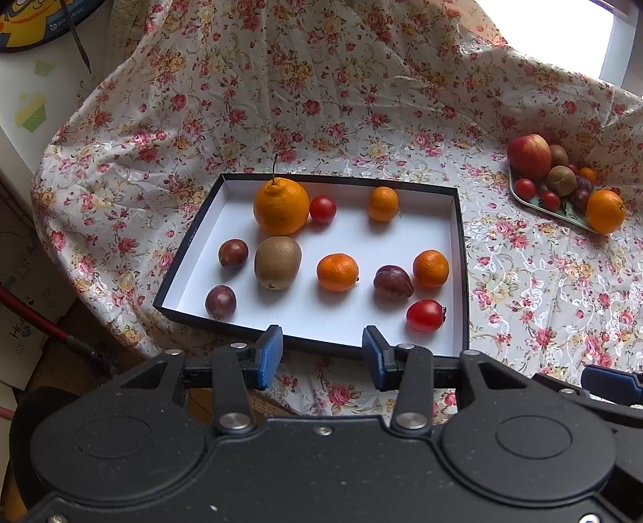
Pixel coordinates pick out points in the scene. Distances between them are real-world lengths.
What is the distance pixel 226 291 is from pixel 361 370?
0.164 m

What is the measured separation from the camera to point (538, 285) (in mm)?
300

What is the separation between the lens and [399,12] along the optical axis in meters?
0.350

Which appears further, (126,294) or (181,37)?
(126,294)

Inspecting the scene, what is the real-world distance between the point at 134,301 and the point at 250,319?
0.202 metres

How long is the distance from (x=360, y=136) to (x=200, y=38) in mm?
297

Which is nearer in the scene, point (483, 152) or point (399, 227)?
point (399, 227)

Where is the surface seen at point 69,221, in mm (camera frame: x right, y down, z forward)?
(-331, -53, 282)

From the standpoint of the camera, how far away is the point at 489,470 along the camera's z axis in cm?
4.0

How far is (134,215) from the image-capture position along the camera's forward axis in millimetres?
360

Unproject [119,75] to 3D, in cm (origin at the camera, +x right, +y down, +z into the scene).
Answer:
(-27.2, -24.7, 26.9)

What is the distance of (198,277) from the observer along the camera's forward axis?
0.354 metres

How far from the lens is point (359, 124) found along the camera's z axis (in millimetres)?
449

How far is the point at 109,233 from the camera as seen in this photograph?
331 millimetres

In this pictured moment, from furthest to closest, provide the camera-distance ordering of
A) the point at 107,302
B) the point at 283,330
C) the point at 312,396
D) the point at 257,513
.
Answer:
the point at 107,302, the point at 283,330, the point at 312,396, the point at 257,513

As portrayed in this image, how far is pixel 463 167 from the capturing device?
0.424 meters

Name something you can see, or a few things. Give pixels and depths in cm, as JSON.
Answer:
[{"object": "small tray", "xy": [535, 200], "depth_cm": 37.2}, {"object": "shallow black box", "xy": [361, 235], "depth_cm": 36.4}, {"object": "black-walled white box", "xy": [455, 209], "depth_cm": 33.7}, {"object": "floral cloth", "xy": [321, 101], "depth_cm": 42.6}, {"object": "kiwi", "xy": [277, 262], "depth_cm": 30.6}]

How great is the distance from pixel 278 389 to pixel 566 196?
1.667 feet
